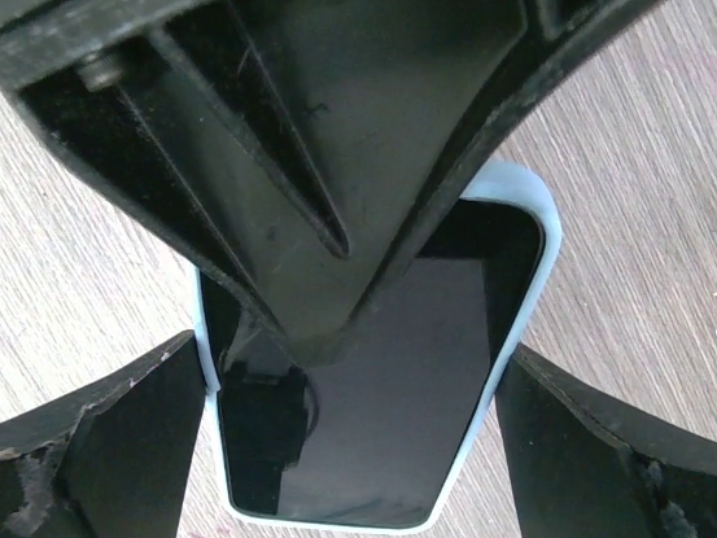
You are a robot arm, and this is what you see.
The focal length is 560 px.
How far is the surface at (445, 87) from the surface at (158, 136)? ~36 millimeters.
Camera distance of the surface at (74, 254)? ~284 millimeters.
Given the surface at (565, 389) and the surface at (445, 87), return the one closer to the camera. The surface at (445, 87).
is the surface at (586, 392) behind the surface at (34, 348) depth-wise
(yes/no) No.
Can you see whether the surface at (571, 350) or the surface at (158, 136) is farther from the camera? The surface at (571, 350).
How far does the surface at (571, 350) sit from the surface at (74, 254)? ~263 millimeters.
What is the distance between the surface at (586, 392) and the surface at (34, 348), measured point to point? ~282 millimeters.
